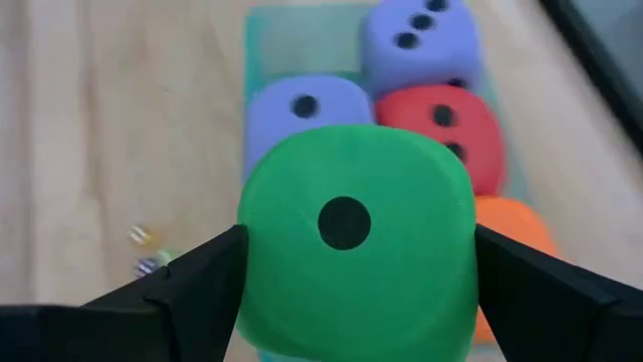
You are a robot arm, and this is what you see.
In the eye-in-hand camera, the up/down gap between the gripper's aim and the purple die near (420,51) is 60 millimetres up.
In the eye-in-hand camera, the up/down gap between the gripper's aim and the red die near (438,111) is 25 millimetres up.
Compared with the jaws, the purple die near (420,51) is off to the right.
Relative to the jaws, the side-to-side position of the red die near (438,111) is 62 millimetres right.
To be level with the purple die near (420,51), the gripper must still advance 135 millimetres.
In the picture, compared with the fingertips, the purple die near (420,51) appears higher.
